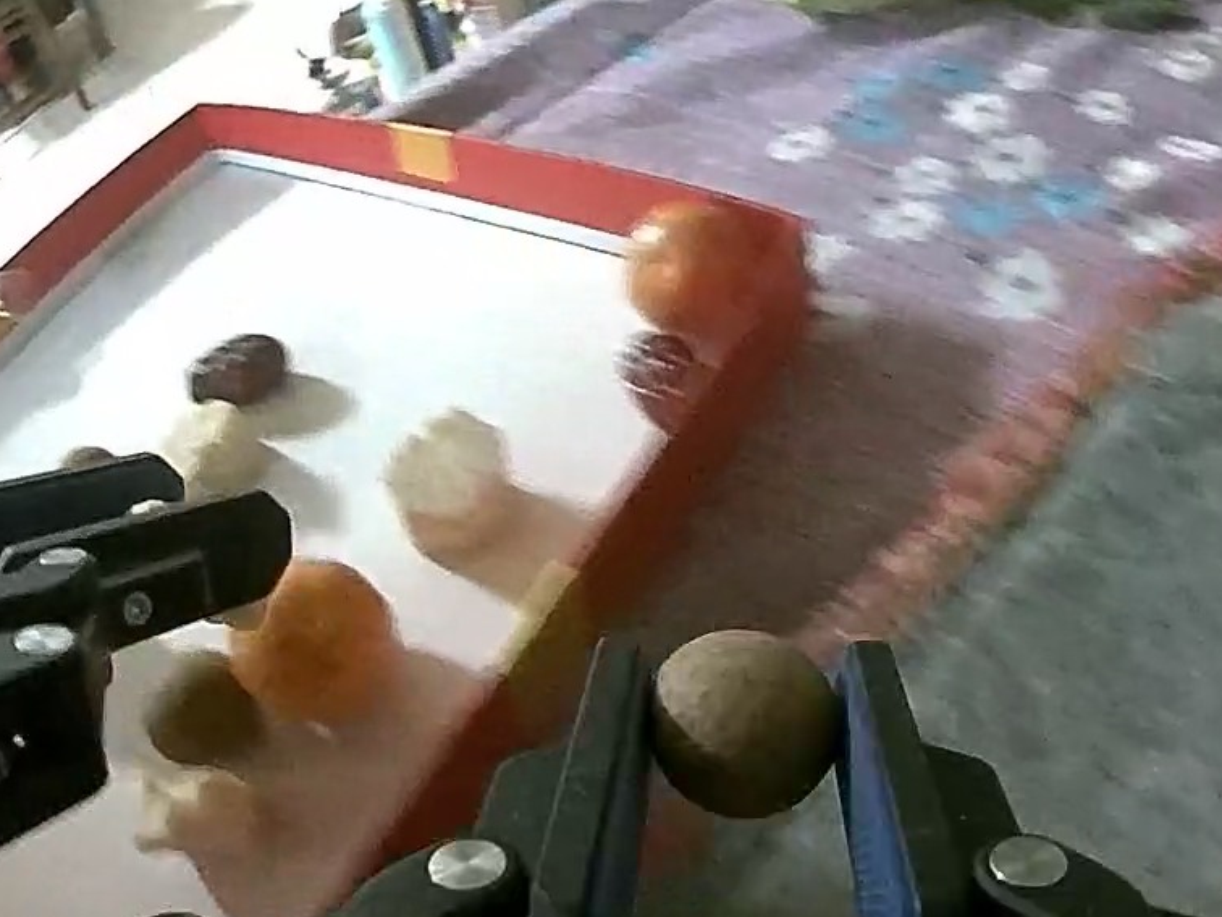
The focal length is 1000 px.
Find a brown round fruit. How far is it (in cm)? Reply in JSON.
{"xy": [745, 714], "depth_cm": 11.0}
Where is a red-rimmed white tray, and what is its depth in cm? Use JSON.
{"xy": [422, 269], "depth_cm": 28.9}
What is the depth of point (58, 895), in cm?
16.2
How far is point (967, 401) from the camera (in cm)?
23.6
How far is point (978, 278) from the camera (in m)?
0.266
